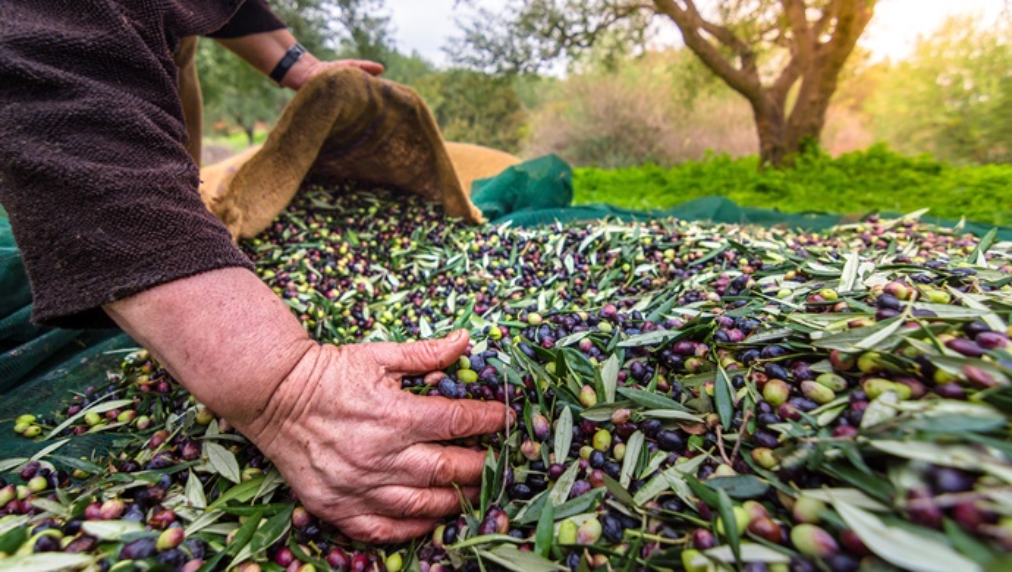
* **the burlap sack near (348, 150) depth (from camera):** 41.4 in
